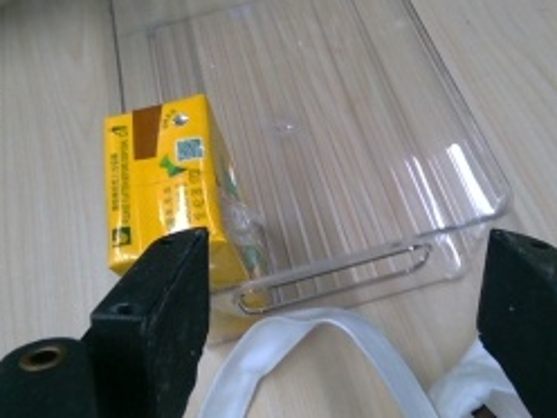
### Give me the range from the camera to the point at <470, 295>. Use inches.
about 9.8 in

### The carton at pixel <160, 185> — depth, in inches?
about 6.7 in

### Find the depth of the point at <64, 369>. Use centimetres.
about 6.4 cm

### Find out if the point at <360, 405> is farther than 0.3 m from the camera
no

